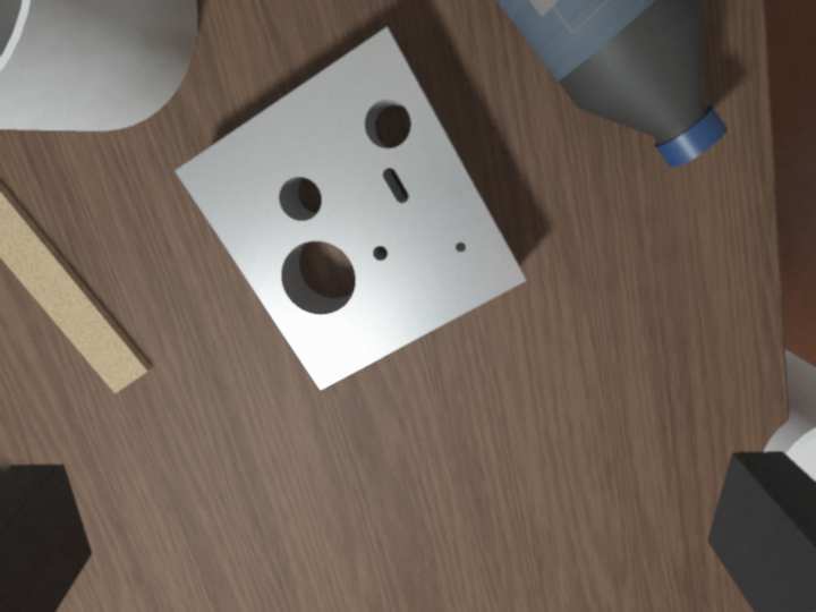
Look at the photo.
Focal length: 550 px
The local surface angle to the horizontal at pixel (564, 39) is 49°.
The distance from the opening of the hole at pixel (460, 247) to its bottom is 1.0cm.
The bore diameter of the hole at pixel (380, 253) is 0.8cm.
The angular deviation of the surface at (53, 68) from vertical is 0°.
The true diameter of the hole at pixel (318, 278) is 4.3cm.
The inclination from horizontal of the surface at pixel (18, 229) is 0°.
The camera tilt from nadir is 17°.
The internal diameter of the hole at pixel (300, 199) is 2.4cm.
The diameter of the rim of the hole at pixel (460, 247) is 0.6cm.
